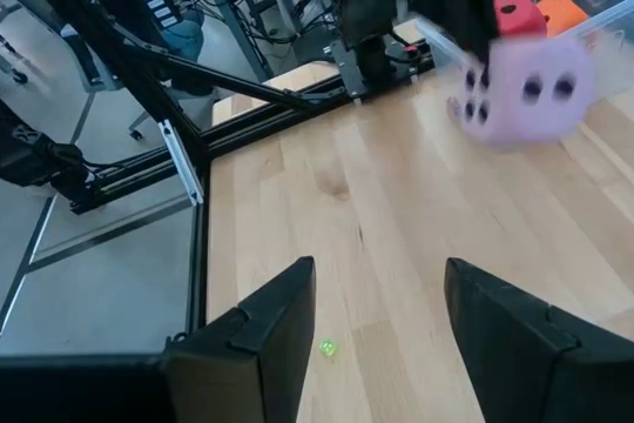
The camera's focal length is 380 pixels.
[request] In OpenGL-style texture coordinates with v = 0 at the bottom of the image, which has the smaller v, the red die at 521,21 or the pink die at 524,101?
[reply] The pink die
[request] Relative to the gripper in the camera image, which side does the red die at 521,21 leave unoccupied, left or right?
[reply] Left
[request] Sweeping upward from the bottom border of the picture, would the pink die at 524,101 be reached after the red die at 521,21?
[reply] No
